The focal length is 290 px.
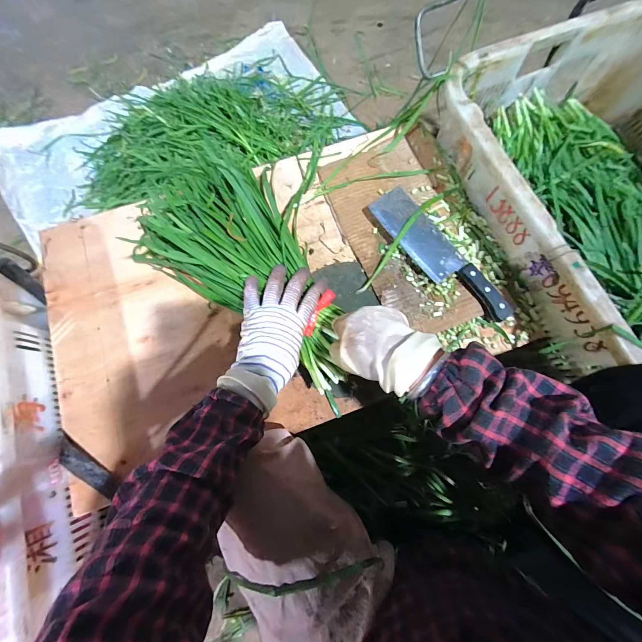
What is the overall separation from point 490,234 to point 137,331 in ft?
1.932

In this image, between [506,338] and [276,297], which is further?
[506,338]

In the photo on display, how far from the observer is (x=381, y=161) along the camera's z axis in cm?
51.7

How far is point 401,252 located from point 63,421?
567mm

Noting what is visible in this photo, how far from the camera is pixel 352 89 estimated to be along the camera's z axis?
0.867 metres

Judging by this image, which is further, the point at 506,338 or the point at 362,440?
the point at 362,440

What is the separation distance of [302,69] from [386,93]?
26.7cm

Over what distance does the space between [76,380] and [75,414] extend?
49mm

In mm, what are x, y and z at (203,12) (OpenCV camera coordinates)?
(-378, -989, 921)

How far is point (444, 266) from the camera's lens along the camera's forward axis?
45.1 centimetres

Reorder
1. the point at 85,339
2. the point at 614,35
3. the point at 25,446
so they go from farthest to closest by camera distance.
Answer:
the point at 614,35
the point at 85,339
the point at 25,446

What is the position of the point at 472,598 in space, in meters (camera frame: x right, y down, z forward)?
(0.143, 0.262, 0.271)

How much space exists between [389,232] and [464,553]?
0.439 metres

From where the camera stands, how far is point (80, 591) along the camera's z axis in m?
0.182

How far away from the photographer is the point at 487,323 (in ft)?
1.465

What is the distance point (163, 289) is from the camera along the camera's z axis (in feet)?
1.521

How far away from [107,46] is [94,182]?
0.498m

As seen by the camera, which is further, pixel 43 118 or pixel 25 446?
pixel 43 118

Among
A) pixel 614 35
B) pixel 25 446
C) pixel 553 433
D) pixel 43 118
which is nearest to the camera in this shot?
pixel 553 433

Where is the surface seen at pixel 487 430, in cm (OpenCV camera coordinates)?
(12.9, 8.5, 22.3)

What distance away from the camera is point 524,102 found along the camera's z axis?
0.492 metres

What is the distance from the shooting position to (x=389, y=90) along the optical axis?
0.859 metres

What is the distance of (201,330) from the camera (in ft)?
1.482
